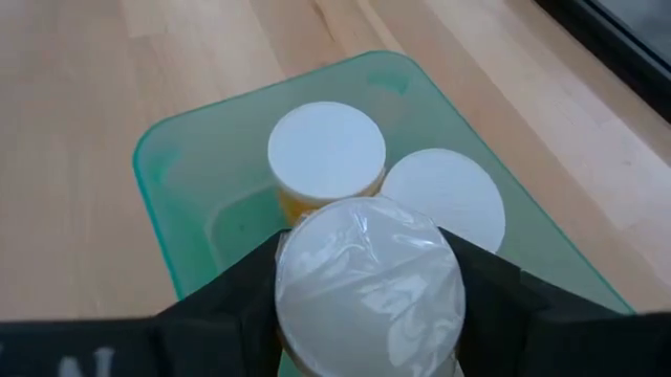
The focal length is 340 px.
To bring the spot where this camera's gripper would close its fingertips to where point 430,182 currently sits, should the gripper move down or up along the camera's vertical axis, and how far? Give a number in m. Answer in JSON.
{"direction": "up", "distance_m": 0.021}

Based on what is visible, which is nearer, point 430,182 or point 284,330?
point 284,330

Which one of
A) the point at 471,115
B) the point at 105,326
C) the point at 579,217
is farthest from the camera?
the point at 471,115

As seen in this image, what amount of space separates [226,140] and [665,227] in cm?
26.1

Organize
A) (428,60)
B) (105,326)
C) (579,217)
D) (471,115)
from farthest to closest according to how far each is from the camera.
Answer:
(428,60) → (471,115) → (579,217) → (105,326)

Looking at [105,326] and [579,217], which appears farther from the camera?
[579,217]

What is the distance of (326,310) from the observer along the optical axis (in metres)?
0.076

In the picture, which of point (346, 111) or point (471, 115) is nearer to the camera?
point (346, 111)

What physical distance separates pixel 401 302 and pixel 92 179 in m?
0.190

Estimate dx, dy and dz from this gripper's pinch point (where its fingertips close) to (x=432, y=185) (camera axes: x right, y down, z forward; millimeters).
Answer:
(24, -20, 8)

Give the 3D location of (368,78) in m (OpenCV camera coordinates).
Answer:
(0.025, -0.078, 0.238)

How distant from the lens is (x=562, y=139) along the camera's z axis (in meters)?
0.222

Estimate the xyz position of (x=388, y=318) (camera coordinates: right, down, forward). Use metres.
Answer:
(0.012, 0.028, 0.074)

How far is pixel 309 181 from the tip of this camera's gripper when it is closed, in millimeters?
30

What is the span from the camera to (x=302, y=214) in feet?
0.425

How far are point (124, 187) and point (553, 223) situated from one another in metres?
0.242

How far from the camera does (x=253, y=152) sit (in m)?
0.203

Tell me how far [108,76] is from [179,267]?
14.8 centimetres

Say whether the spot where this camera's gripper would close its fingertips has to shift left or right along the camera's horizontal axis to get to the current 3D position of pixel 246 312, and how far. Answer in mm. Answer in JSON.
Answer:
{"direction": "left", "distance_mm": 26}

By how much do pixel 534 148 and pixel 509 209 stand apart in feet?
0.173

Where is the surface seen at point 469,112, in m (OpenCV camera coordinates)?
(0.091, -0.052, 0.228)

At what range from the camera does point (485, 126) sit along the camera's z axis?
224mm

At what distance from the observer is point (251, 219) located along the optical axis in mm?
183

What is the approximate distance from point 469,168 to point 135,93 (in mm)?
210

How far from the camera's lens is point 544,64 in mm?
256

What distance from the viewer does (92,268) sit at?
0.544ft

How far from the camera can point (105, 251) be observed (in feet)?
0.558
